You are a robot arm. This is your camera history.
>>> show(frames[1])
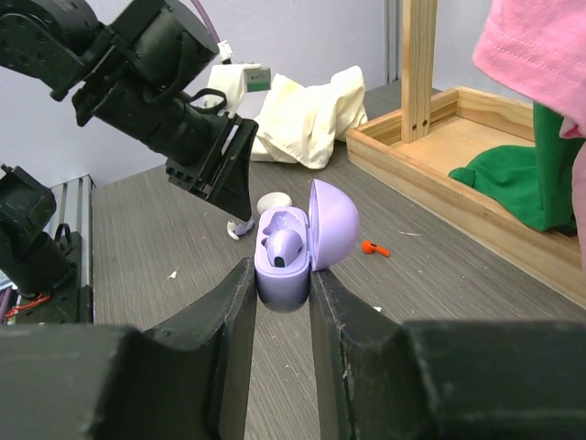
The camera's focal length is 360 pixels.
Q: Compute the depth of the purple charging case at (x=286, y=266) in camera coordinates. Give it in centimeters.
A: Looking through the camera, the purple charging case at (x=286, y=266) is about 12.7cm away.
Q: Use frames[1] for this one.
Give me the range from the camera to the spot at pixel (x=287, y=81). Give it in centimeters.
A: The camera's distance to the spot at pixel (x=287, y=81) comes out to 60.5cm.
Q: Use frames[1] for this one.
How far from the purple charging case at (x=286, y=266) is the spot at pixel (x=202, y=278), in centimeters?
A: Going straight from the spot at pixel (x=202, y=278) to the purple charging case at (x=286, y=266) covers 32.5cm.
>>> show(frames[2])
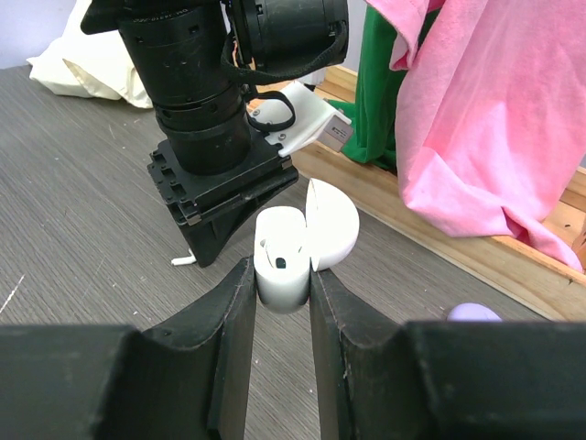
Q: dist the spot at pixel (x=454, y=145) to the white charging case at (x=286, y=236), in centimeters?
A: The actual distance between the spot at pixel (x=454, y=145) and the white charging case at (x=286, y=236) is close to 30.1cm.
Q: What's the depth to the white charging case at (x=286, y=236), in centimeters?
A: From the lens, the white charging case at (x=286, y=236) is about 13.5cm away.
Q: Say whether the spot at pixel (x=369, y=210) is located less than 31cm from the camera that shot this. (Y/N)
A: N
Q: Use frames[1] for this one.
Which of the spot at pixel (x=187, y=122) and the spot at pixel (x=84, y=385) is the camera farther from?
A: Of the spot at pixel (x=187, y=122) and the spot at pixel (x=84, y=385), the camera is farther from the spot at pixel (x=187, y=122).
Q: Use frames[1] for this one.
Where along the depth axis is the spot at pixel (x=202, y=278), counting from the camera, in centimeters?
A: The range from the camera to the spot at pixel (x=202, y=278) is 43.1cm.
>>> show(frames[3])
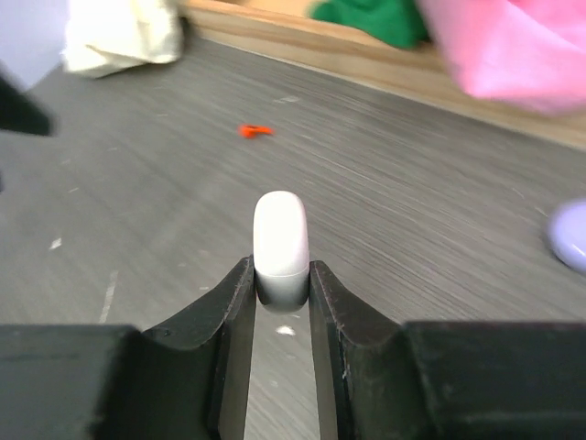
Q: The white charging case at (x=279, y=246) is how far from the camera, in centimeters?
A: Seen from the camera, the white charging case at (x=279, y=246) lies at a depth of 13.0cm.
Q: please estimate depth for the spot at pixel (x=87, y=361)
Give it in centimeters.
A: Judging by eye, the spot at pixel (x=87, y=361) is 3.2cm from the camera.
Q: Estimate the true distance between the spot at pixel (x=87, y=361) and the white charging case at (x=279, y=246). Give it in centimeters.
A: The distance of the spot at pixel (x=87, y=361) from the white charging case at (x=279, y=246) is about 9.9cm.
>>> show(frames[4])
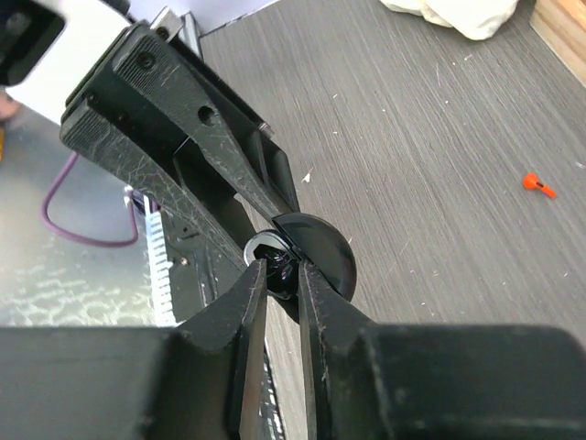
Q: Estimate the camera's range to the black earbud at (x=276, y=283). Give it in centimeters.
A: The distance between the lens and the black earbud at (x=276, y=283) is 15.0cm.
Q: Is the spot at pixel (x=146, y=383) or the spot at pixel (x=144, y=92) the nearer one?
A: Comparing how far the spot at pixel (x=146, y=383) and the spot at pixel (x=144, y=92) are from the camera, the nearer is the spot at pixel (x=146, y=383).
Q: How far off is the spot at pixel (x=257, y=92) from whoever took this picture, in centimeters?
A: The camera sees the spot at pixel (x=257, y=92) at a depth of 51.6cm.
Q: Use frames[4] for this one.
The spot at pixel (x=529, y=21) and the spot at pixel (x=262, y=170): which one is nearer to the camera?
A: Of the spot at pixel (x=529, y=21) and the spot at pixel (x=262, y=170), the one in front from the camera's view is the spot at pixel (x=262, y=170).
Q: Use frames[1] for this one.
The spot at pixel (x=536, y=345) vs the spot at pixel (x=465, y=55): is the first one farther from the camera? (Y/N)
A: N
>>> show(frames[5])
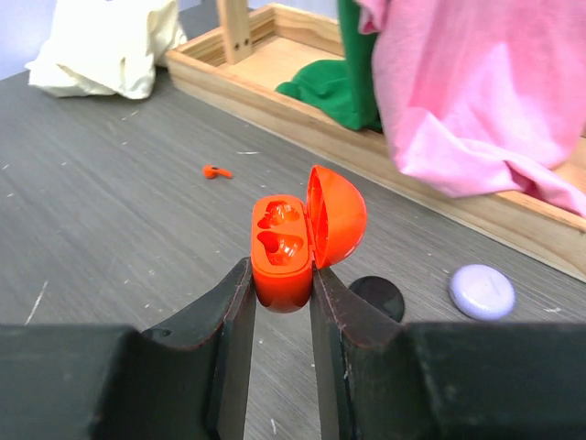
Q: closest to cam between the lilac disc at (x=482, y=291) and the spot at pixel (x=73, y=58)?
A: Weighing the lilac disc at (x=482, y=291) against the spot at pixel (x=73, y=58) for camera distance, the nearer is the lilac disc at (x=482, y=291).
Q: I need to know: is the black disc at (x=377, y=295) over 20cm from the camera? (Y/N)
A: Y
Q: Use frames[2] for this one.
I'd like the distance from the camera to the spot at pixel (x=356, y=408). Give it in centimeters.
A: The spot at pixel (x=356, y=408) lies at roughly 5.8cm from the camera.
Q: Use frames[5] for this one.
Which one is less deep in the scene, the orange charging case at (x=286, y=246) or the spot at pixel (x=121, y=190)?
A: In the comparison between the orange charging case at (x=286, y=246) and the spot at pixel (x=121, y=190), the closer to the camera is the orange charging case at (x=286, y=246).
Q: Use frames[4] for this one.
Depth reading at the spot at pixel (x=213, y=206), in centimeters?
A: The distance from the camera to the spot at pixel (x=213, y=206) is 18.0cm.
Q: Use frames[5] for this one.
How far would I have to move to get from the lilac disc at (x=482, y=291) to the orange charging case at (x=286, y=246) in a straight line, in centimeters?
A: The distance separating the lilac disc at (x=482, y=291) and the orange charging case at (x=286, y=246) is roughly 23.1cm.
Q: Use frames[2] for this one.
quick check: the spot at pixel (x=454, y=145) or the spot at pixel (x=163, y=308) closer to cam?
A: When the spot at pixel (x=454, y=145) and the spot at pixel (x=163, y=308) are compared by distance to the camera, the closer is the spot at pixel (x=163, y=308).
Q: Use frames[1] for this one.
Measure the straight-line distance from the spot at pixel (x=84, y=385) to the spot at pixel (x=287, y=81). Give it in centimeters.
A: From the spot at pixel (x=84, y=385) to the spot at pixel (x=287, y=81) it is 62.8cm.
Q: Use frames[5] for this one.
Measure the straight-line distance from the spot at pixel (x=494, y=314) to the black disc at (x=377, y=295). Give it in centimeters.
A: The estimated distance from the black disc at (x=377, y=295) to the spot at pixel (x=494, y=314) is 9.2cm.
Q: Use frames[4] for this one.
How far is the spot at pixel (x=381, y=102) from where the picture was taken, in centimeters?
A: The spot at pixel (x=381, y=102) appears at a camera distance of 45.1cm.
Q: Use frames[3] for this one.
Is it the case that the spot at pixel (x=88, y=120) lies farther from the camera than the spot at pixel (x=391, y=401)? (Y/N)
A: Y
